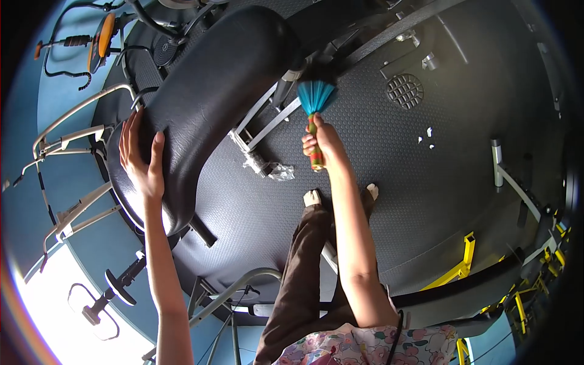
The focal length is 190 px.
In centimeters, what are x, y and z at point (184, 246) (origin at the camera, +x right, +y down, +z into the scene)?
(-93.8, 61.0, 138.6)

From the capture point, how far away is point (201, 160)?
0.802 feet

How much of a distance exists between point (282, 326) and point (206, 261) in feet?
4.13

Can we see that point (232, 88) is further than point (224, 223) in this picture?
No

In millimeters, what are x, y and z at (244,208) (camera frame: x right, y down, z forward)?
(-275, 181, 1079)

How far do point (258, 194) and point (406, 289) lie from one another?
1458 mm

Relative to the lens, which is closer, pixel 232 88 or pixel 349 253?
pixel 232 88

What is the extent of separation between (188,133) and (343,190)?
23.8 cm

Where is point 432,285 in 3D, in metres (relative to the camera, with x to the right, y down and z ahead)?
(0.755, 0.577, 0.657)

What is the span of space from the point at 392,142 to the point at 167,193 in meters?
0.89

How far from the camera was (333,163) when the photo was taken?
300mm

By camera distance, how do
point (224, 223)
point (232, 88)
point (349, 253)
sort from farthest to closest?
point (224, 223)
point (349, 253)
point (232, 88)

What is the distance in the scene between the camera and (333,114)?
2.649 ft

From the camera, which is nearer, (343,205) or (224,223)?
(343,205)

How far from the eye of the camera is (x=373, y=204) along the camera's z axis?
889 millimetres

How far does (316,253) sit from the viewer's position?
63.8 cm

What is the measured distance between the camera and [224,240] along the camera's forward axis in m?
1.22

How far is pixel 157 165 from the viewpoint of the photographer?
197mm

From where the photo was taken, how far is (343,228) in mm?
299

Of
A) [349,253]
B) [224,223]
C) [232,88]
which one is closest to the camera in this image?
[232,88]

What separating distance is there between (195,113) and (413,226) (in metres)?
1.16

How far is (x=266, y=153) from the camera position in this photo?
3.062 ft

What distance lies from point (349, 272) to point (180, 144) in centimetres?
32.0
